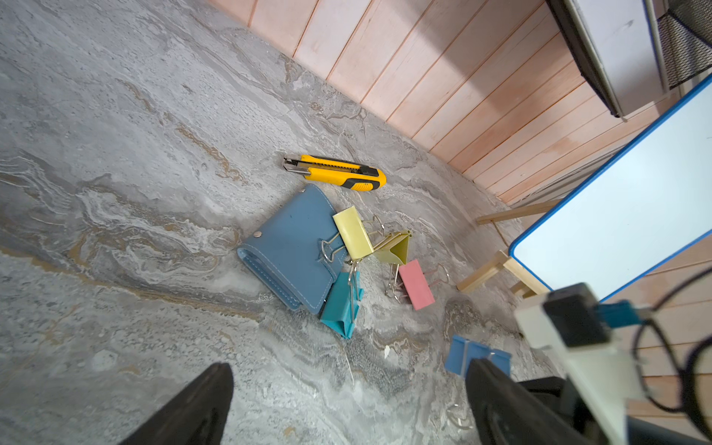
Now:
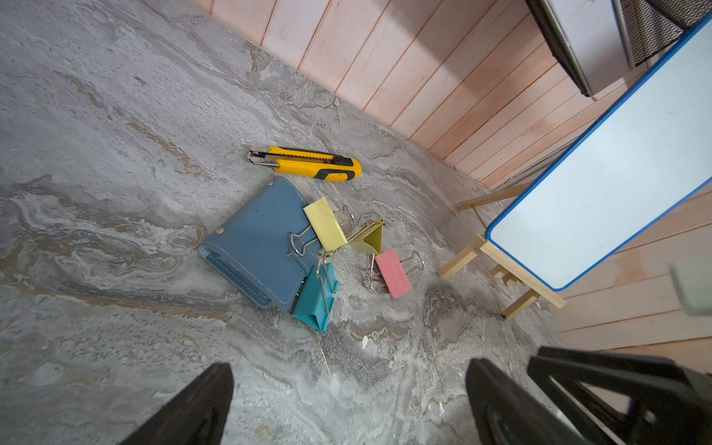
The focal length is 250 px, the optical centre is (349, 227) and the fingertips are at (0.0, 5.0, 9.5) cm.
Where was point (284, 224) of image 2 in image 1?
[315, 230]
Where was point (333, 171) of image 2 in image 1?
[359, 181]
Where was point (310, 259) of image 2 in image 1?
[338, 266]
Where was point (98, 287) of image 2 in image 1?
[148, 281]
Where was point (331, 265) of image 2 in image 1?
[358, 273]
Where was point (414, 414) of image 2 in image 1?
[433, 428]
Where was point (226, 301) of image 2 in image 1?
[260, 302]
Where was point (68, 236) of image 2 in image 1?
[123, 232]
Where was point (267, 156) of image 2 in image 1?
[300, 164]
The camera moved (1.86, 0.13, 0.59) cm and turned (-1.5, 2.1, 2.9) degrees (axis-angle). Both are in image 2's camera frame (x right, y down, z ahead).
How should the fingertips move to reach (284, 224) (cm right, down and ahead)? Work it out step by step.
In image 1: (315, 230)
Lens distortion: small
Without the rotation = (315, 230) rotated by (1.5, -2.1, -2.9) degrees = (306, 225)
Parallax in x = 306 - 284 = 22 px
Pixels from centre = 306 - 349 = -43 px
Depth = (focal length * move right - pixels from centre * move ahead) / parallax = (250 * 1.86 - (-43) * 0.59) / 22 = (465 - (-25.37)) / 22 = 490.37 / 22 = 22.3 cm
Right of the camera = (x - centre x) * depth / focal length = (284 - 349) * 22.3 / 250 = -5.8 cm
Down from the camera = (y - centre y) * depth / focal length = (224 - 227) * 22.3 / 250 = -0.3 cm
Offset = (right, down, depth) - fingertips = (-5.8, -0.3, 22.3) - (0.0, 5.0, 9.5) = (-5.8, -5.3, 12.8) cm
If I closed now, would that point be between the fingertips? no
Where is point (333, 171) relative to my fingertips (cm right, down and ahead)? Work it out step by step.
In image 1: (359, 181)
Lens distortion: small, but non-square pixels can throw off triangulation
Depth by eye ~ 30.7 cm
Right of the camera ~ -2.0 cm
Down from the camera ~ -6.4 cm
Offset = (right, down, depth) - fingertips = (-2.0, -6.4, 30.7) - (0.0, 5.0, 9.5) = (-2.0, -11.4, 21.2) cm
If I closed now, would that point be between the fingertips? no
